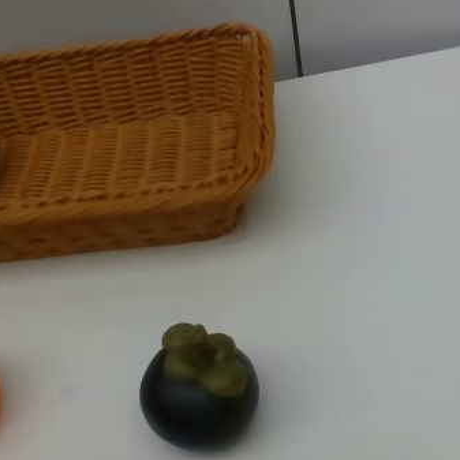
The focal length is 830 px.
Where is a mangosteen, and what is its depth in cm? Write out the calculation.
Pixel: (198, 395)
Edges: (174, 444), (227, 336)
Apparent span = sqrt((227 - 174)^2 + (444 - 336)^2) = 120 px
True span: about 6.1 cm
Depth = focal length * true span / apparent span = 830 * 6.1 / 120 = 42.2 cm
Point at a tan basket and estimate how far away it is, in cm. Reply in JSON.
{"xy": [128, 144], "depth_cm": 66.4}
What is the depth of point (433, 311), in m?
0.49
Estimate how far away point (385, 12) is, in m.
0.70
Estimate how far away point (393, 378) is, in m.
0.46
